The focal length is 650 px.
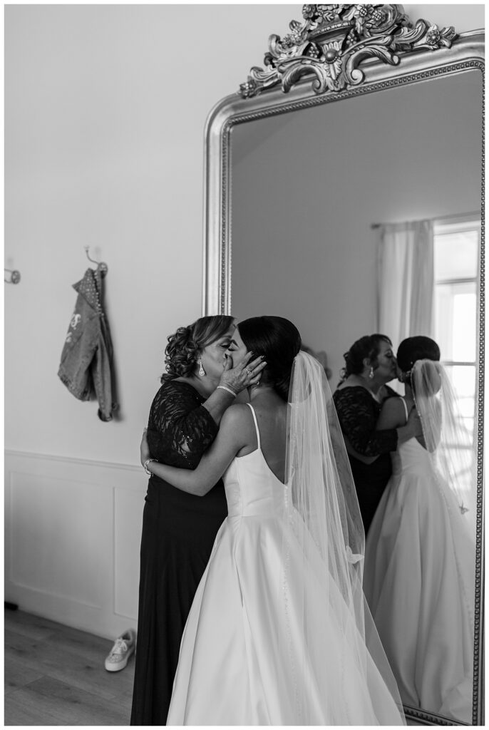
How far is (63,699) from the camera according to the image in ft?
7.79

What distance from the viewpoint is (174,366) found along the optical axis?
2105mm

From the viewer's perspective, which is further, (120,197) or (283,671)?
(120,197)

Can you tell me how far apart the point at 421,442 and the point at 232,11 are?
1.77 m

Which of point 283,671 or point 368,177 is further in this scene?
point 368,177

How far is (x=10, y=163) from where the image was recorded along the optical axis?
3355 mm

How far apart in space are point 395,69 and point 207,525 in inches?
62.4

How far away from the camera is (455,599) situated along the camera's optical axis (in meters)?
2.07

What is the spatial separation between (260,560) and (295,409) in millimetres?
427

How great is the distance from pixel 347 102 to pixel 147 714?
2077mm

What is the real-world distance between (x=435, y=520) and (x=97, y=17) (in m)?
2.57

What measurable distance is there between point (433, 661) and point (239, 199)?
1.75 m

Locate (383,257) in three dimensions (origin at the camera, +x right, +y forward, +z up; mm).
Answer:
(466, 2188, 358)

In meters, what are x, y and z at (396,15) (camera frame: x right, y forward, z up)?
(0.48, 2.09, 1.11)

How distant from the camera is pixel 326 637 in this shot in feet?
5.68

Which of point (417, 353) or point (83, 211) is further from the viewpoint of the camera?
point (83, 211)

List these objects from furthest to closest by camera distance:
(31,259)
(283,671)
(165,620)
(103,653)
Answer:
(31,259)
(103,653)
(165,620)
(283,671)

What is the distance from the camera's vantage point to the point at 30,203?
3.26 meters

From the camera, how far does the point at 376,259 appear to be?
2.21 meters

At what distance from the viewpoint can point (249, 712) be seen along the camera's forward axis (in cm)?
168

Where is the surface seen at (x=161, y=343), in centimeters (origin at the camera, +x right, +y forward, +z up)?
(-35, 277, 9)

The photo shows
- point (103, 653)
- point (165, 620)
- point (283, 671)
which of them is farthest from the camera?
point (103, 653)

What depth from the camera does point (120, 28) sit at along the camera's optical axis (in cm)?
286
